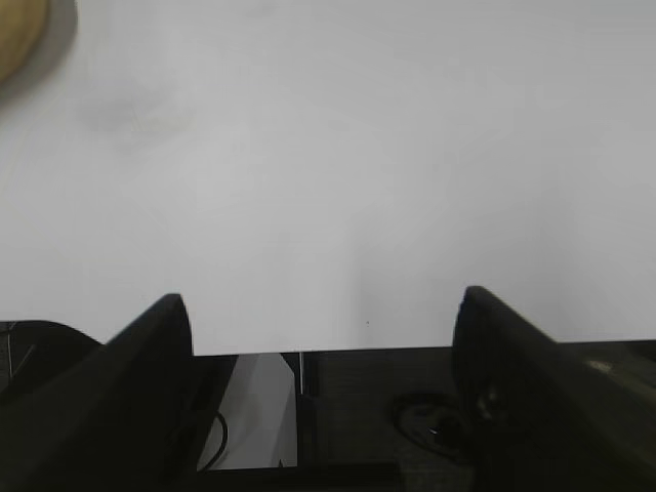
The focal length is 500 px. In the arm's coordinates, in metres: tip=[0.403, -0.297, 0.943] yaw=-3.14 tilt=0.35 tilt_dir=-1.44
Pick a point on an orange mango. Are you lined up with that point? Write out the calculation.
Orange mango: at (15, 40)
Going straight down, the gripper lands at: (333, 248)
Offset right in the picture ≈ -0.152 m
Offset up in the picture ≈ 0.104 m
Picture right, in the arm's axes = (cos(yaw), sin(yaw)) = (cos(-3.14), sin(-3.14)) = (-1.000, -0.002)
Picture up, in the arm's axes = (-sin(yaw), cos(yaw)) = (0.002, -1.000)
Move = offset right · picture right + offset up · picture up = -0.152 · (-1.000, -0.002) + 0.104 · (0.002, -1.000) = (0.152, -0.104) m
Goal = tip + move = (0.403, -0.297) + (0.152, -0.104) = (0.555, -0.401) m
Distance to move = √(0.152² + (-0.104)²) = 0.184 m
Lined up (within 0.02 m)? 0.184 ≥ 0.02, so no
